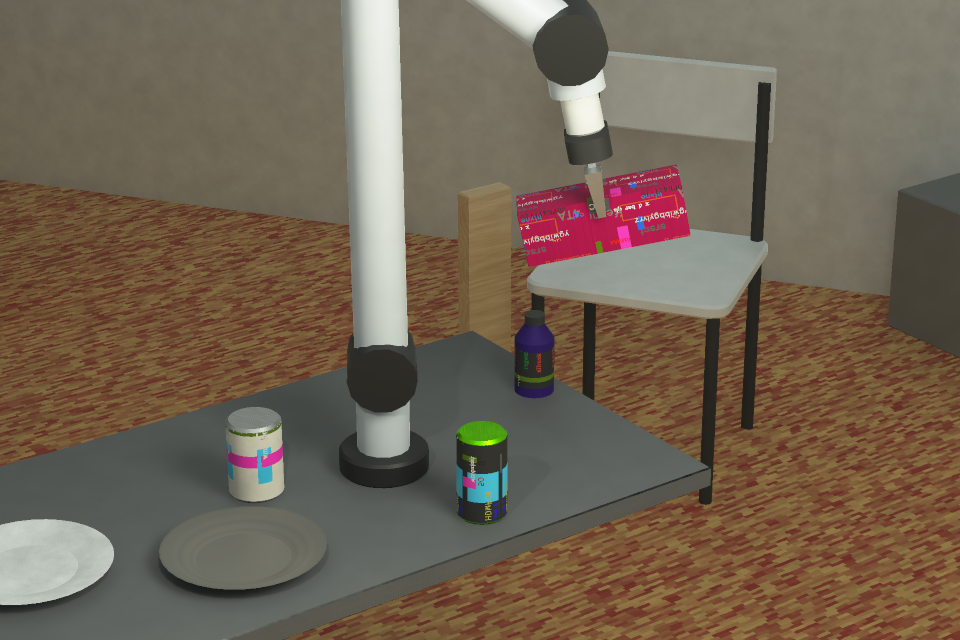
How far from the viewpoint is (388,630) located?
13.470 ft

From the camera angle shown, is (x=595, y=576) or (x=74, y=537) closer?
(x=74, y=537)

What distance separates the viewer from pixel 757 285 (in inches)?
186.82

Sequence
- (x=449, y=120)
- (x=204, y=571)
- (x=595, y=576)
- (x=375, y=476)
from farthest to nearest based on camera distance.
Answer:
(x=449, y=120) → (x=595, y=576) → (x=375, y=476) → (x=204, y=571)

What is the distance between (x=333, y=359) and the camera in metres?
5.24

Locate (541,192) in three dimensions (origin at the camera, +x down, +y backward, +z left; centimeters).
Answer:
(-16.8, -281.8, -8.1)

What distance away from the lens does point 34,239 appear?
235.57 inches

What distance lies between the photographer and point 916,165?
5.43m

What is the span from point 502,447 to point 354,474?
241mm

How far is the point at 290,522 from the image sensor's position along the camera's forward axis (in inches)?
108.95

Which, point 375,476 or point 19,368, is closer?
point 375,476

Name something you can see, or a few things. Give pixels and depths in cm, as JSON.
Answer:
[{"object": "box", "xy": [624, 222], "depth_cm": 277.1}, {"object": "plate", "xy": [242, 547], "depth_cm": 272.9}]

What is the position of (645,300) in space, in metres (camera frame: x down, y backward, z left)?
(-0.040, -4.418, -0.341)

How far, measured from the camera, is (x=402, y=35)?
579.2cm

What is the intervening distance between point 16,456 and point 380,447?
2.10 m

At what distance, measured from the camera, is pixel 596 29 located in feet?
8.76

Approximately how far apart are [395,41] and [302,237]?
3341 millimetres

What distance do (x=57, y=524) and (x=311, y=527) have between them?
329 millimetres
